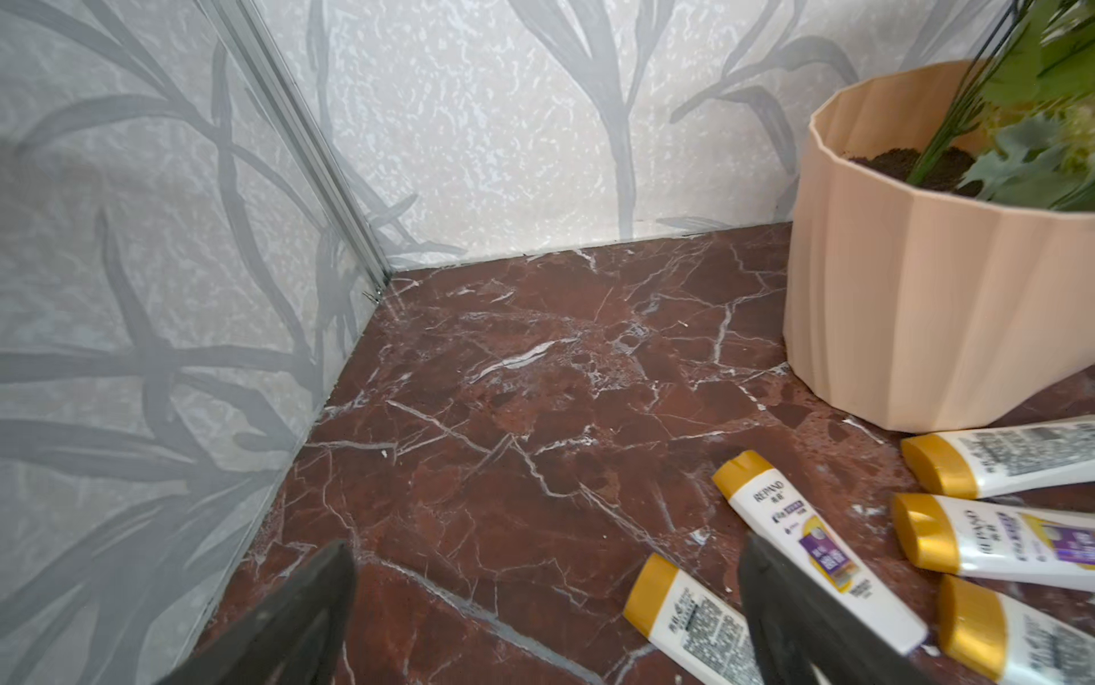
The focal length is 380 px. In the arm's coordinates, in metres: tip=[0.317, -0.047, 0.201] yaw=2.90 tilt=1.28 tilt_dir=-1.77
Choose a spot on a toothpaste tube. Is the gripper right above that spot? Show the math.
Toothpaste tube: pixel (960, 536)
Going straight down, the gripper lands at: (599, 682)
Offset right in the picture ≈ 0.219 m
Offset up in the picture ≈ 0.053 m
Picture right, in the arm's axes = (cos(yaw), sin(yaw)) = (cos(2.90), sin(2.90)) = (-0.971, 0.239)
Picture up, in the arm's axes = (-sin(yaw), cos(yaw)) = (-0.239, -0.971)
Move = offset right × picture right + offset up × picture up = 0.219 × (-0.971, 0.239) + 0.053 × (-0.239, -0.971) = (-0.225, 0.001) m
Target = tip + move = (0.317, -0.047) + (-0.225, 0.001) = (0.092, -0.046) m
Length of the move = √((-0.225)² + 0.001²) = 0.225 m
Lined up (within 0.02 m)? 0.225 ≥ 0.02, so no
